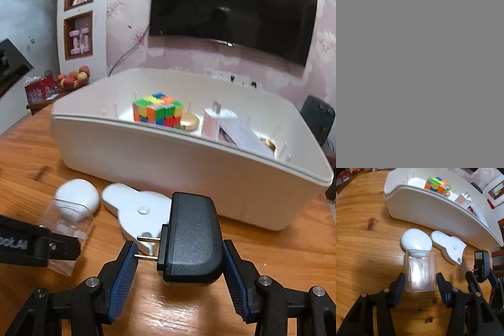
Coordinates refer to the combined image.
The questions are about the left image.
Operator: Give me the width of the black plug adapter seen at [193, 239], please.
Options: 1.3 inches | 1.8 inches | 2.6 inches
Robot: 1.3 inches
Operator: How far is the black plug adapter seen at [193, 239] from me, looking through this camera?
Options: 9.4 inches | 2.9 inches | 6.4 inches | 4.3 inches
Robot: 4.3 inches
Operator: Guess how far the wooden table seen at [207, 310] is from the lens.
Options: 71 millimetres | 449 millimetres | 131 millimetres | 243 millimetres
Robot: 131 millimetres
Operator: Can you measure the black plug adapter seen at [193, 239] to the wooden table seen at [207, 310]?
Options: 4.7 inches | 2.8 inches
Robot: 2.8 inches
